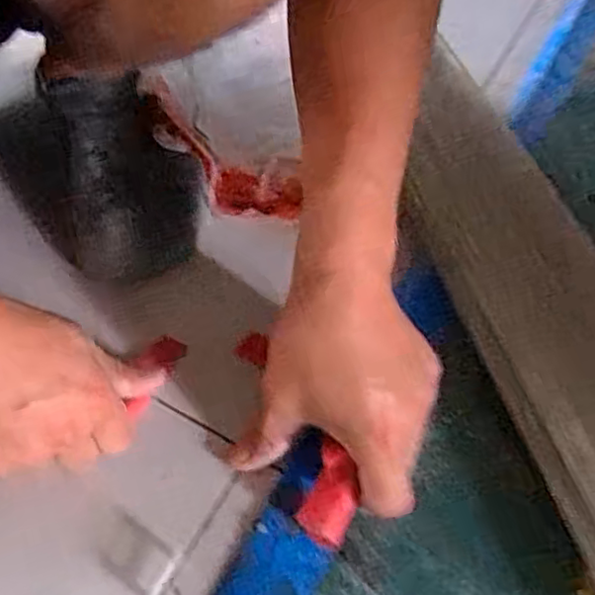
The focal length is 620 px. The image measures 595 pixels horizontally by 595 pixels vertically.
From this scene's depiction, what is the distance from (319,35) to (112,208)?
0.638 ft

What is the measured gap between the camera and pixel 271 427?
34.8 cm

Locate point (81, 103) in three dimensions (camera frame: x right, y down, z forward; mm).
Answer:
(-157, -140, 434)

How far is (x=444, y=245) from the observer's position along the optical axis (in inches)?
17.11

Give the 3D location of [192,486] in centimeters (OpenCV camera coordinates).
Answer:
(-6.3, 11.1, 35.5)

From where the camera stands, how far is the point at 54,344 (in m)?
0.310

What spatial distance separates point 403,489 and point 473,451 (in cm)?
7.6

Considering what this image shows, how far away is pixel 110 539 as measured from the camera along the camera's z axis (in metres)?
0.333

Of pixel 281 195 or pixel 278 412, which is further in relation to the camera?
pixel 281 195

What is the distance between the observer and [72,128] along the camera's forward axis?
443 mm

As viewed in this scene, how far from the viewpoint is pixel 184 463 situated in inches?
14.27

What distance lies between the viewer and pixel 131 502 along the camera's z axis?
13.55 inches

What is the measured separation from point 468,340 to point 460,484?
0.090 meters

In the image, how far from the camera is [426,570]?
0.339 m

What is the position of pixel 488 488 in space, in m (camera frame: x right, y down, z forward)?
(0.108, 0.111, 0.372)

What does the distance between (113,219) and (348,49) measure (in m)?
0.206

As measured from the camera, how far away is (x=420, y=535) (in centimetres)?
35.1

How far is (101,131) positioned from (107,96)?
0.084ft

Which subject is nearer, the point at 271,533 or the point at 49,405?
the point at 49,405

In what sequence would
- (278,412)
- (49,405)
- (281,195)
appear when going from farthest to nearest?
(281,195) → (278,412) → (49,405)

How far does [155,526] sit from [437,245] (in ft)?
0.843

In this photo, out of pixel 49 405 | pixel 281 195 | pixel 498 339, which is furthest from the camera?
pixel 281 195

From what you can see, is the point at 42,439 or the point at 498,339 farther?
the point at 498,339
